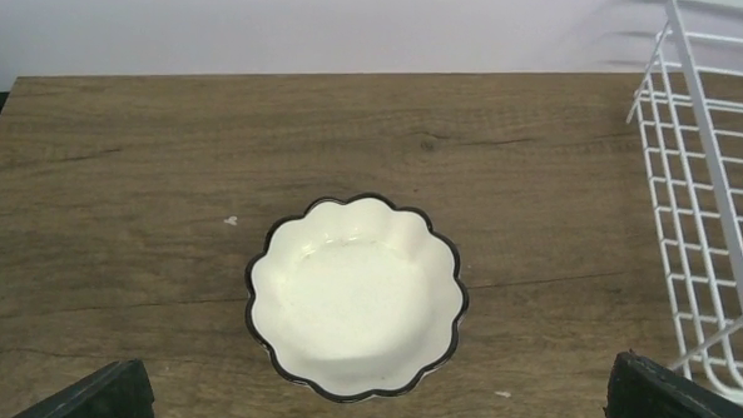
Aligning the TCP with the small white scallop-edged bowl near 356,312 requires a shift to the left.
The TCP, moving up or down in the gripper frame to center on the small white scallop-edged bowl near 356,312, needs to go 5.3 in down.
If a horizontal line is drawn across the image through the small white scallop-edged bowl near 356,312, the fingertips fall below it.
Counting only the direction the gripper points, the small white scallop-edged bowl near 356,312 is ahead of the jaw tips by 8.1 in.
